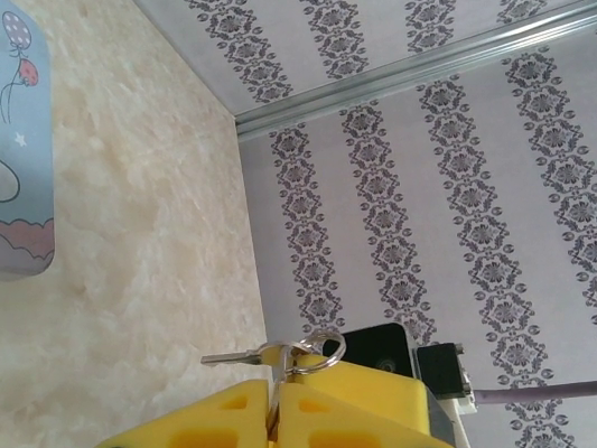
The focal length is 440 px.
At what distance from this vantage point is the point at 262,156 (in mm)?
813

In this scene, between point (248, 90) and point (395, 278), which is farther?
point (248, 90)

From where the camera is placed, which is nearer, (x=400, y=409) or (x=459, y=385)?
(x=400, y=409)

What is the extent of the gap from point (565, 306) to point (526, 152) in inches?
9.16

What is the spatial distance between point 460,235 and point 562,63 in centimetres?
31.1

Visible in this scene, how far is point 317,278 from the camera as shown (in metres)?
0.730

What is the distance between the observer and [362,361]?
19.8 cm

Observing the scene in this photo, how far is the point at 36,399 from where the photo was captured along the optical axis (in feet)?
0.788

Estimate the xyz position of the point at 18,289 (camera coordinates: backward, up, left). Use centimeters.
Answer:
(-24.8, -3.9, 16.6)

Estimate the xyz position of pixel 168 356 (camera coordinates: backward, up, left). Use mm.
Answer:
(-383, -119, 116)

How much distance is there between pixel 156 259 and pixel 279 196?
0.403 m

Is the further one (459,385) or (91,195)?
(91,195)

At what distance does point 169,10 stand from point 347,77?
32.7cm

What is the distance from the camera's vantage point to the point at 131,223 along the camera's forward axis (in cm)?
38.0

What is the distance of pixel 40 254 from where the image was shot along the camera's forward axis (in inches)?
7.03

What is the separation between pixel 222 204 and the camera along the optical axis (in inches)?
23.76

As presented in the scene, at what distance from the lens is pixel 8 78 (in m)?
0.184

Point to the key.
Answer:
(239,357)
